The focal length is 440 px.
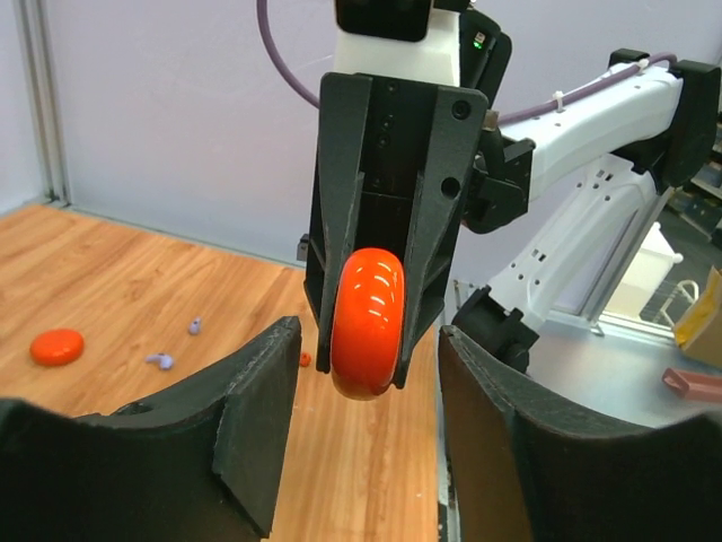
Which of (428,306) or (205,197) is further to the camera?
(205,197)

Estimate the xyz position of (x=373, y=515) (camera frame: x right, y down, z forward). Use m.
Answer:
(0.006, 0.223, 0.407)

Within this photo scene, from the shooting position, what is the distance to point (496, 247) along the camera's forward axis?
798 mm

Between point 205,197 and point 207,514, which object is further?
point 205,197

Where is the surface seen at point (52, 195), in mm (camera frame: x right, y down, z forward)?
(-593, -148, 818)

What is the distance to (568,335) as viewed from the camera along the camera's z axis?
75.5 centimetres

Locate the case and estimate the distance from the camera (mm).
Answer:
(368,322), 122 mm

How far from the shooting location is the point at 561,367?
0.674 meters

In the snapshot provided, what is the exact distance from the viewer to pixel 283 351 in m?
0.124

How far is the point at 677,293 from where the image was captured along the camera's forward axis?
2458mm

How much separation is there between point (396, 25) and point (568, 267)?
1.165ft

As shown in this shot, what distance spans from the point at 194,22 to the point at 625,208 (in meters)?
0.661

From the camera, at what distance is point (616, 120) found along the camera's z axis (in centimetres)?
37.8

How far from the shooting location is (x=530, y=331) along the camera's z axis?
1.549ft

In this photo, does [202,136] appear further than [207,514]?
Yes

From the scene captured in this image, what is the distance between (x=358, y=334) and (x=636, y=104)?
1.264 ft

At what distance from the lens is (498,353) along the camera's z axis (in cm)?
46.6

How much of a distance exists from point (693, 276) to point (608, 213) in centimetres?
311.0
